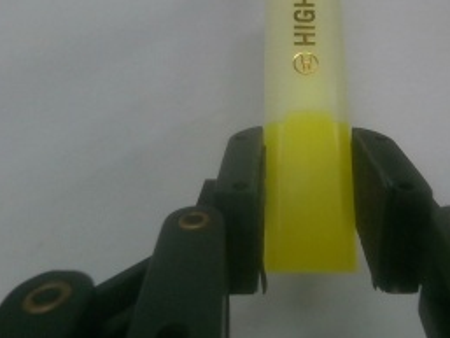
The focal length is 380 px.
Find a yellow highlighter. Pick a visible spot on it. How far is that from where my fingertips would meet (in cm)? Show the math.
Where the fingertips would meet: at (304, 162), depth ≈ 11.4 cm
Yellow highlighter: at (307, 102), depth ≈ 9.7 cm
Ahead = object depth − fingertip depth = 9.7 − 11.4 = -1.7 cm
Right of the fingertips ≈ -0.1 cm
Down from the fingertips ≈ -1.6 cm
Straight-line distance = √(ahead² + right² + down²) = √((-1.7)² + (-0.1)² + (-1.6)²) = 2.3 cm
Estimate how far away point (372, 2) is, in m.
0.18
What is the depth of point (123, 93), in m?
0.16
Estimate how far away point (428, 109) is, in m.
0.17
